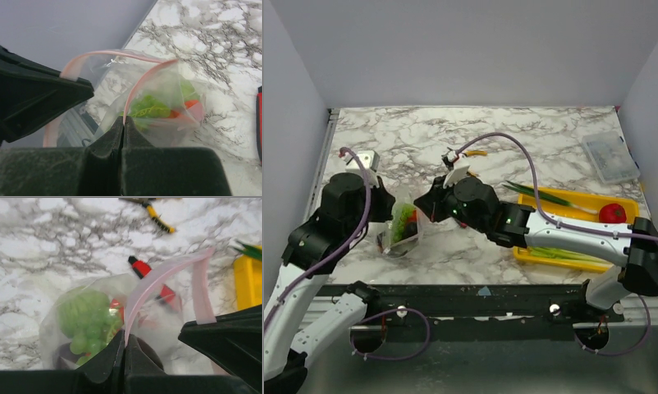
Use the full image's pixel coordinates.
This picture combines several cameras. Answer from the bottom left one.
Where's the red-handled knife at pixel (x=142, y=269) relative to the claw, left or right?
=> right
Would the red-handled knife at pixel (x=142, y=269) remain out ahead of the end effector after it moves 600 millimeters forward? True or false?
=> False
